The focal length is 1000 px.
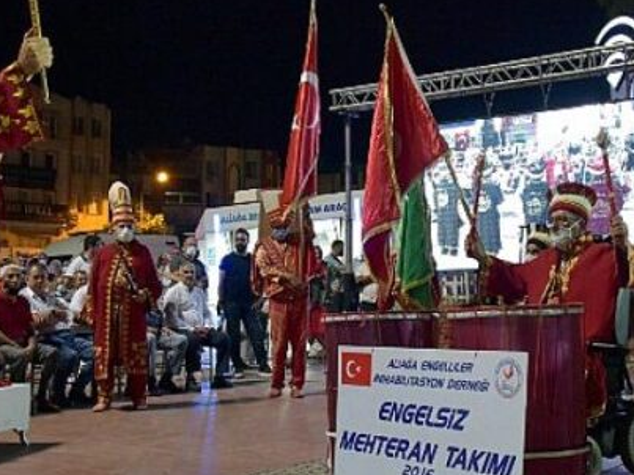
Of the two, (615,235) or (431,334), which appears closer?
(431,334)

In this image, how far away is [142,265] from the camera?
1056 cm

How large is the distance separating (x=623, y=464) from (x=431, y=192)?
13665 mm

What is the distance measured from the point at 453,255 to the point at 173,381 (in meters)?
7.67

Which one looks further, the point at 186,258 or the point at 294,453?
the point at 186,258

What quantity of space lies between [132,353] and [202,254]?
12.0 m

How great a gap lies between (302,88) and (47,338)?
154 inches

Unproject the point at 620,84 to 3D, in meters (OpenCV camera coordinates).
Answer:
(6.59, -3.33, 21.23)

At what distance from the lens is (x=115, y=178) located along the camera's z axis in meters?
69.9

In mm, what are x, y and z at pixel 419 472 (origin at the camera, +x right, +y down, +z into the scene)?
(448, 1029, 4365)

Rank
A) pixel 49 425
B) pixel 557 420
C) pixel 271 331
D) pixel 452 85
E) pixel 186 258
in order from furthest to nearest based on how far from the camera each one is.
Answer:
pixel 452 85 → pixel 186 258 → pixel 271 331 → pixel 49 425 → pixel 557 420

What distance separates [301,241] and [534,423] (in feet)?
21.5

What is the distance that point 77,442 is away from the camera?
830cm

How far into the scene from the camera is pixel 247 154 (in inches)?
2959

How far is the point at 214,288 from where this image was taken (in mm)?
22112

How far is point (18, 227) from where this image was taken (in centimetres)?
5943

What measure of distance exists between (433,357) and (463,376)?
0.21m

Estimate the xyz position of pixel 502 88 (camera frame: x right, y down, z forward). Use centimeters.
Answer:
(326, -261, 1734)

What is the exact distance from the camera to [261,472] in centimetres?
665

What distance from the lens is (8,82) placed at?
3.68m

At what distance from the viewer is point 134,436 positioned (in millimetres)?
8557

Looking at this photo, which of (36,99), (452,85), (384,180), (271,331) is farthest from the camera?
(452,85)

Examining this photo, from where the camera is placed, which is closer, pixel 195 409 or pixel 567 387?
pixel 567 387
